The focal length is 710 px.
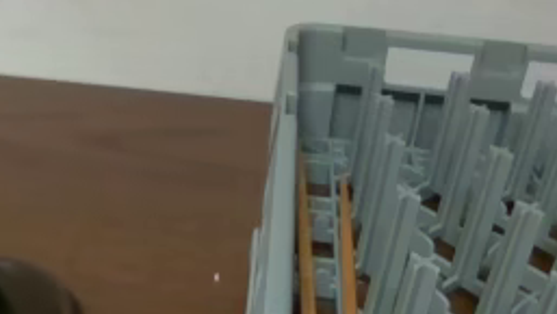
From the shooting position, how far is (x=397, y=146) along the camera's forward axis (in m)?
0.368

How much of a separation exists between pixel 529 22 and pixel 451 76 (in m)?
0.119

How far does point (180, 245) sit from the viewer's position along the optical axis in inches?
16.44

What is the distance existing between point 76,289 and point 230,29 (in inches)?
11.67

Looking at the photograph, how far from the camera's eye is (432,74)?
0.525 m

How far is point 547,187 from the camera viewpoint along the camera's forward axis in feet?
1.587

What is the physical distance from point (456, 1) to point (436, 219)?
20.5 centimetres

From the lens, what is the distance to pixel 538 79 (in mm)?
514

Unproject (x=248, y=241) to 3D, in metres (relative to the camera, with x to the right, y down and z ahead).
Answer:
(-0.020, 0.052, 0.431)

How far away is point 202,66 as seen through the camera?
61.0 cm

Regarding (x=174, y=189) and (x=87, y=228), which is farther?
(x=174, y=189)

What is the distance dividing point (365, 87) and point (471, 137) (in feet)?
0.272

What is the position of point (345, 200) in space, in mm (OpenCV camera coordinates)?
(41, 28, 454)

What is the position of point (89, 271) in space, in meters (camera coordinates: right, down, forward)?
(-0.107, 0.065, 0.385)

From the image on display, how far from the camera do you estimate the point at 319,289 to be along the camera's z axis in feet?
1.220

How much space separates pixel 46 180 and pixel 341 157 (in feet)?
0.677

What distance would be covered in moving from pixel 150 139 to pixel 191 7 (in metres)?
0.126

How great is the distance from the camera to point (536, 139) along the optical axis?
493 millimetres

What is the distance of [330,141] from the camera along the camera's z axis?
20.45 inches

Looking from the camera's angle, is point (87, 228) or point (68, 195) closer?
point (87, 228)
